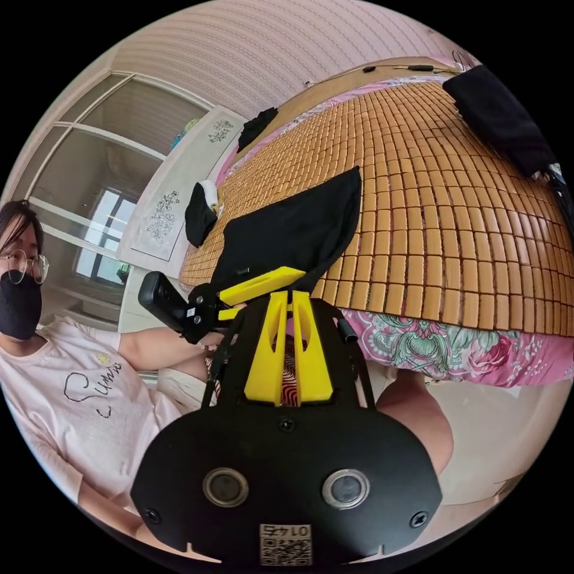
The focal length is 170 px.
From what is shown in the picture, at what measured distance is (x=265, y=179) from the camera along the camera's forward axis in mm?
615

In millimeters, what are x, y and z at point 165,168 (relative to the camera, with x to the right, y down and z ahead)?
(-1138, -1149, 1031)

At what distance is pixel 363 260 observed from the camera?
257 mm

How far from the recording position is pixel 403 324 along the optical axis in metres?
0.200

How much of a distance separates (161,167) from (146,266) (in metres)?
0.931

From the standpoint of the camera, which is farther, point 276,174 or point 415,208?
point 276,174

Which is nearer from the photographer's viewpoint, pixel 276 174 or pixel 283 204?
pixel 283 204

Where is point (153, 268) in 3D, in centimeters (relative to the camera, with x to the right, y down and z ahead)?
(-114.9, -20.7, 115.2)

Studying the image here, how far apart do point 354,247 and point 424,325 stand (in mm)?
169

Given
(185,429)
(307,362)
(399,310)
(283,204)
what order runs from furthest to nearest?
(283,204), (399,310), (307,362), (185,429)

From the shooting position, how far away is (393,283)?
0.219 metres

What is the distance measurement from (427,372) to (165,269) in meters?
1.679

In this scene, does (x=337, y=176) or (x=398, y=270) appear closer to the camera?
(x=398, y=270)

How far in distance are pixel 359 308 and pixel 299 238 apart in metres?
0.210

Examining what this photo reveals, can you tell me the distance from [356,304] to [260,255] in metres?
0.298

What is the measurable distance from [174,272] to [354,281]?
1.523m

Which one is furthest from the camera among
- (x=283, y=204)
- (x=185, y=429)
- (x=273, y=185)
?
(x=273, y=185)

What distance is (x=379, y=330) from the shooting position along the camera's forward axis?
0.224m

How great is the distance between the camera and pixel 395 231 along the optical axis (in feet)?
0.752

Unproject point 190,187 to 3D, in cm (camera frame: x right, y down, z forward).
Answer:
(-91.7, -98.5, 122.5)

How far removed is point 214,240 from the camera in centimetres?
77.7

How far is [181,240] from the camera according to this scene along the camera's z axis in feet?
4.175

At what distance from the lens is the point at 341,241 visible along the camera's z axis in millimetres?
285
